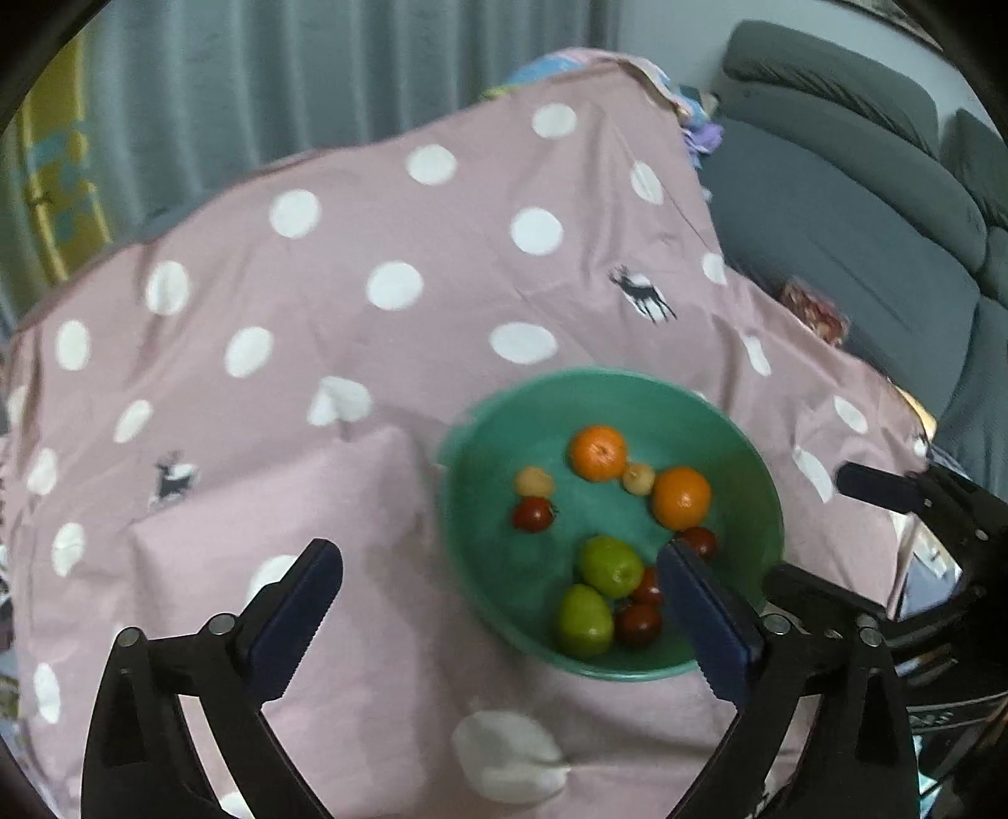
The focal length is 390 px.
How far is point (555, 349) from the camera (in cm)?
40.2
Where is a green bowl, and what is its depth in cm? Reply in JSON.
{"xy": [516, 576], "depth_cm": 24.6}
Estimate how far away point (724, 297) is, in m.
0.503
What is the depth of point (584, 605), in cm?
20.5
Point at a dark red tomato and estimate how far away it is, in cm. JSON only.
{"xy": [533, 516], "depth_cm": 25.7}
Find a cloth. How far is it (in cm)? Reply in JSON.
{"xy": [246, 385], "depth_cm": 37.0}
